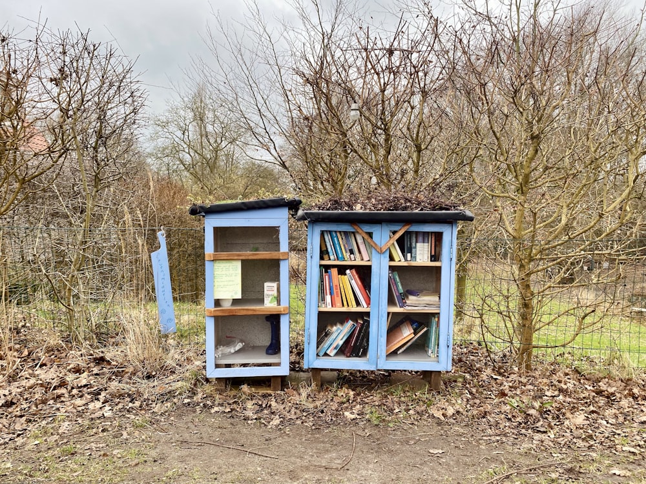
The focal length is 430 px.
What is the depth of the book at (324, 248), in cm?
397.7
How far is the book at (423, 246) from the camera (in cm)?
391.8
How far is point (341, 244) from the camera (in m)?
3.945
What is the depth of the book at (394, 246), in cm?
390.2
